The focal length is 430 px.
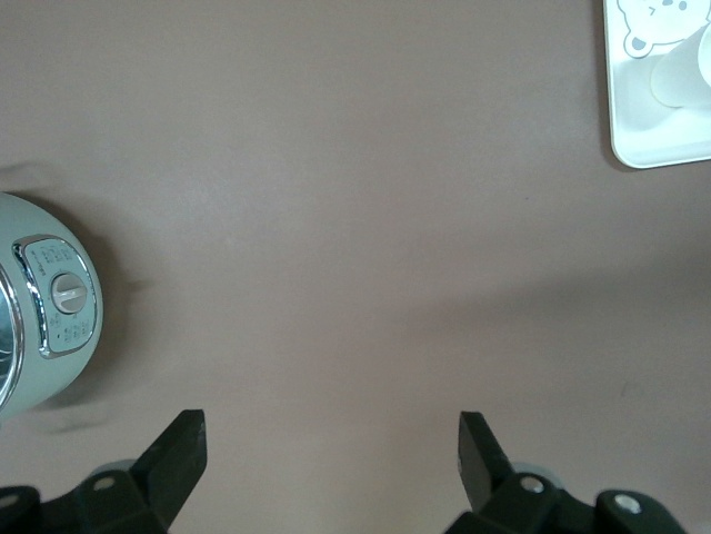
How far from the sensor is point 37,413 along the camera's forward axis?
531mm

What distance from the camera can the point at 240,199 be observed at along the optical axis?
0.490 metres

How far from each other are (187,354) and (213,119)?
0.275m

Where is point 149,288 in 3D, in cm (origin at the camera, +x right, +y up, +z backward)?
(-24.8, -2.0, -50.6)

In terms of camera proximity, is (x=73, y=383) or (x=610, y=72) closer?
(x=610, y=72)

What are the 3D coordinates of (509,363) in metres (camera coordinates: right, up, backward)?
(0.178, -0.108, -0.509)

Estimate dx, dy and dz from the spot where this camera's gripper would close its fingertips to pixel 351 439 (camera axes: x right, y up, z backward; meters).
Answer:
(0.001, -0.143, -0.362)

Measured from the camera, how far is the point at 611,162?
47.6 cm

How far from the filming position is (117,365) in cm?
52.0

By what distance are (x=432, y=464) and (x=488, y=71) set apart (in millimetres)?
461

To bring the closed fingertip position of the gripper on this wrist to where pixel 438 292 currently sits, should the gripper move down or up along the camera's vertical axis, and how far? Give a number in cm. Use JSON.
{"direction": "up", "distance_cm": 3.9}

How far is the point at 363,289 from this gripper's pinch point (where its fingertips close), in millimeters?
339

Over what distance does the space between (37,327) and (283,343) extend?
242mm

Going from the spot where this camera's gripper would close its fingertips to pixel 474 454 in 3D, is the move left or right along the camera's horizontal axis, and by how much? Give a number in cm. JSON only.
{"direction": "right", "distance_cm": 4.4}

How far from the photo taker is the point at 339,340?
0.510 metres

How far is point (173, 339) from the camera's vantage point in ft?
1.686

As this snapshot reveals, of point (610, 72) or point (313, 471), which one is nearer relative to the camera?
point (610, 72)

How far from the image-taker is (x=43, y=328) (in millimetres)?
402

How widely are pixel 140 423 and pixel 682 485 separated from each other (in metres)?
0.671

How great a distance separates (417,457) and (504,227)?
29.6 centimetres

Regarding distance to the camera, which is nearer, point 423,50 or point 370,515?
point 423,50

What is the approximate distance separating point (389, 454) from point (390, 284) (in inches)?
8.33

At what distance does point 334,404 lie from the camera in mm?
520

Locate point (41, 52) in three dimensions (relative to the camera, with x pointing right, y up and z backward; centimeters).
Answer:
(-35.1, 24.2, -47.2)

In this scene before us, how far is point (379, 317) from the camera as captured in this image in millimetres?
505
